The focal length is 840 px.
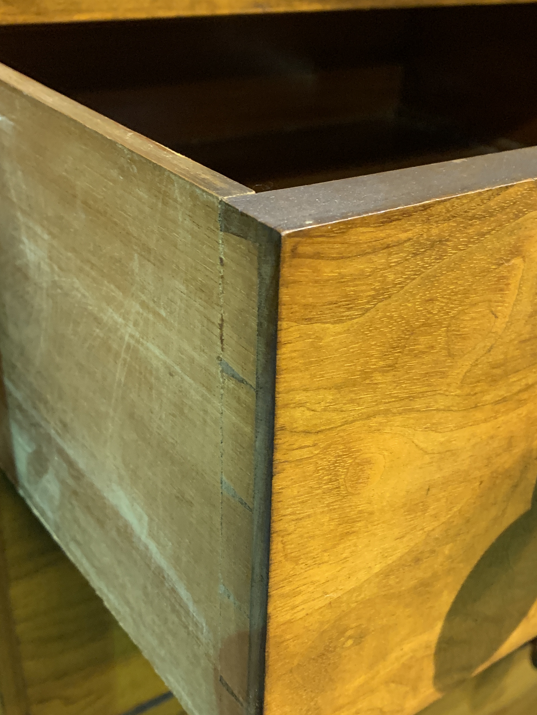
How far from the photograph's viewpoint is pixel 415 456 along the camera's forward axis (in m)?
0.29

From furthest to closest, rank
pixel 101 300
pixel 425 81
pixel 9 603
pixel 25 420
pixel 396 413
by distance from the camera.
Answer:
pixel 425 81
pixel 9 603
pixel 25 420
pixel 101 300
pixel 396 413

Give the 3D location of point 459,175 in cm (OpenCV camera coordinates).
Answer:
(6, -6, 26)

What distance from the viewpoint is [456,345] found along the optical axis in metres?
0.27

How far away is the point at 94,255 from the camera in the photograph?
0.31m

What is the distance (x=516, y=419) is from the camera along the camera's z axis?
0.32 metres

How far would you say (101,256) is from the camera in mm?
307

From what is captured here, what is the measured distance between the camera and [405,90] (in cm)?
76

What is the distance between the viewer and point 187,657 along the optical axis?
0.34 m

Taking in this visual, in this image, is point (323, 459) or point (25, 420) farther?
point (25, 420)

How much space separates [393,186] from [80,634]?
15.9 inches

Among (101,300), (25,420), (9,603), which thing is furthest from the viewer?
(9,603)

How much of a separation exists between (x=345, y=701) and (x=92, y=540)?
0.48ft

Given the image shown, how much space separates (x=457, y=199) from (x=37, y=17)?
0.23m

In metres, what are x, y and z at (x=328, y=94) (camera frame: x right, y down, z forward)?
(0.05, -0.22, 0.71)

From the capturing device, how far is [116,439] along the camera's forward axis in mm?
340

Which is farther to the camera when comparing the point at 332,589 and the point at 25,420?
the point at 25,420

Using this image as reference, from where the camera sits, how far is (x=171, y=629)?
0.35 m

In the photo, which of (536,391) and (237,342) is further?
(536,391)

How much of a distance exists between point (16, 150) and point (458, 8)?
1.58 ft

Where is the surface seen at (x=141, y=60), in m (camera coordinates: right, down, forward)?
(-0.08, -0.19, 0.57)

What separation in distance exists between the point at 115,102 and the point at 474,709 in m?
0.63
